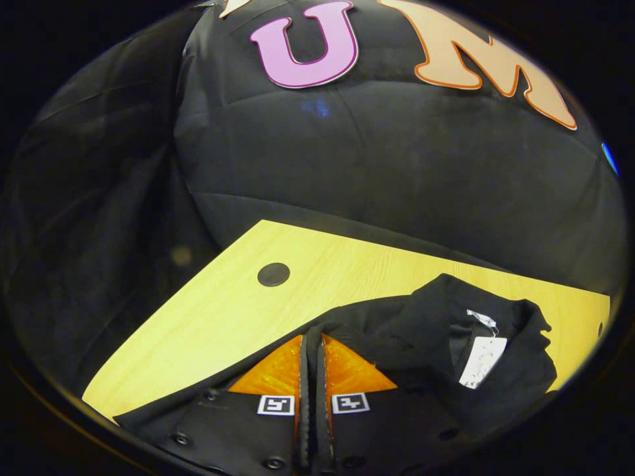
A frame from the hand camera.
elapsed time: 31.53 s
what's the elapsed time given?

31.53 s

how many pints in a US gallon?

8 pints

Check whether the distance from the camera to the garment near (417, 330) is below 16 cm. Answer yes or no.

no

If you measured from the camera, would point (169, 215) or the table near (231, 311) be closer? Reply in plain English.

the table near (231, 311)

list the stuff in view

Wood tabletop, black garment, white tag, gripper fingers, square markers, black fabric backdrop, large letters

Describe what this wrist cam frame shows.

A fisheye view of a light wood tabletop with a black garment with a white tag on it, gripper fingers with square markers at the bottom, and black fabric with large letters behind.

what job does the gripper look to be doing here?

Handling a black garment

